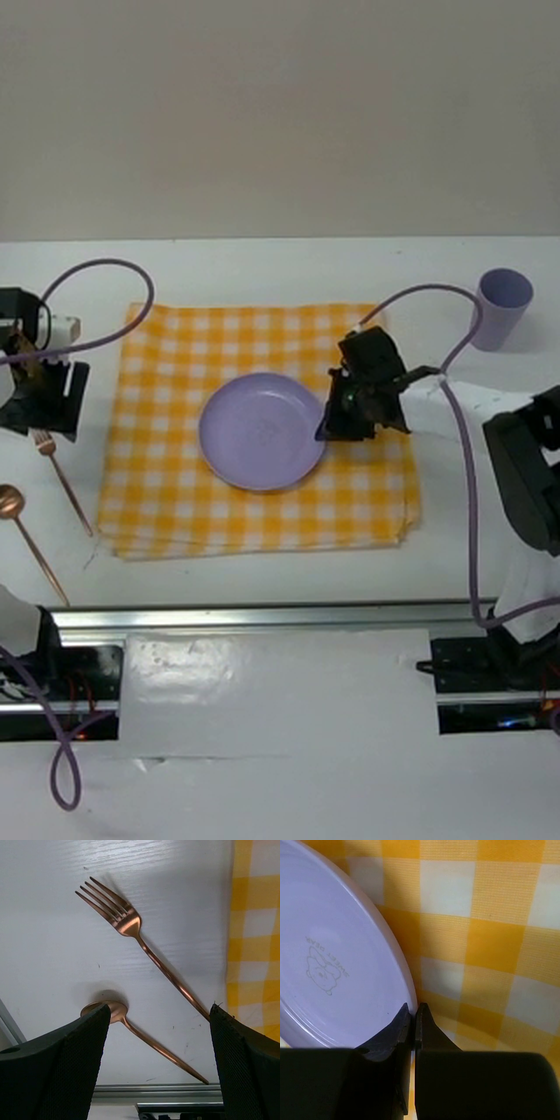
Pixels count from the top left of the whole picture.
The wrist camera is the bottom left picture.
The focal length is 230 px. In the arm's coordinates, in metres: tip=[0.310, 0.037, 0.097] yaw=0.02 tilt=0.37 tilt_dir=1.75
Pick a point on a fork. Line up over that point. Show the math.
Fork: at (150, 955)
Where the gripper would land: (167, 954)
Offset right in the picture ≈ -0.016 m
Offset up in the picture ≈ -0.001 m
Picture right, in the arm's axes = (cos(yaw), sin(yaw)) = (cos(0.02), sin(0.02)) = (1.000, 0.020)
Picture up, in the arm's axes = (-sin(yaw), cos(yaw)) = (-0.020, 1.000)
Move = offset right × picture right + offset up × picture up = -0.016 × (1.000, 0.020) + (-0.001) × (-0.020, 1.000) = (-0.016, -0.001) m
New position = tip + move = (0.310, 0.037) + (-0.016, -0.001) = (0.294, 0.036) m
Length of the move = √((-0.016)² + (-0.001)²) = 0.016 m
Lined up before moving (within 0.02 m)? 0.016 < 0.02, so yes
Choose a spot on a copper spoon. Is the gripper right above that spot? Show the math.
Copper spoon: at (149, 1040)
Where the gripper would land: (167, 954)
Offset right in the picture ≈ -0.022 m
Offset up in the picture ≈ -0.121 m
Picture right, in the arm's axes = (cos(yaw), sin(yaw)) = (cos(0.02), sin(0.02)) = (1.000, 0.020)
Picture up, in the arm's axes = (-sin(yaw), cos(yaw)) = (-0.020, 1.000)
Move = offset right × picture right + offset up × picture up = -0.022 × (1.000, 0.020) + (-0.121) × (-0.020, 1.000) = (-0.020, -0.121) m
New position = tip + move = (0.310, 0.037) + (-0.020, -0.121) = (0.290, -0.084) m
Length of the move = √((-0.020)² + (-0.121)²) = 0.123 m
Lined up (within 0.02 m)? 0.123 ≥ 0.02, so no
